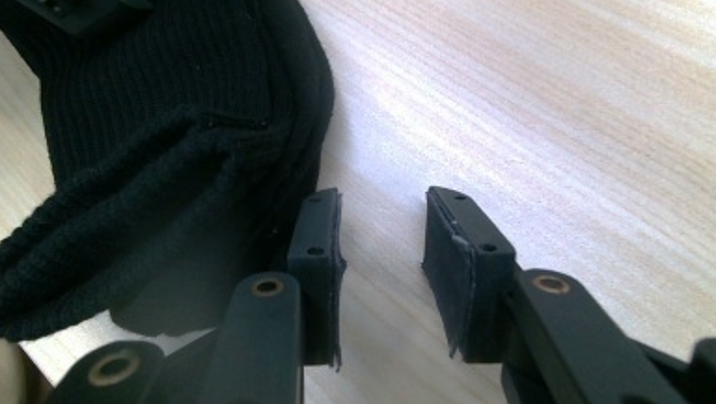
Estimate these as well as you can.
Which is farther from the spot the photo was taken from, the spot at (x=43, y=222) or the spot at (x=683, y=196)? the spot at (x=683, y=196)
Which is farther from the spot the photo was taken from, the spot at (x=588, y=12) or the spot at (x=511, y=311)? the spot at (x=588, y=12)
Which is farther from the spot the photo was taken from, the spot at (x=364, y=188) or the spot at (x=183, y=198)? the spot at (x=364, y=188)
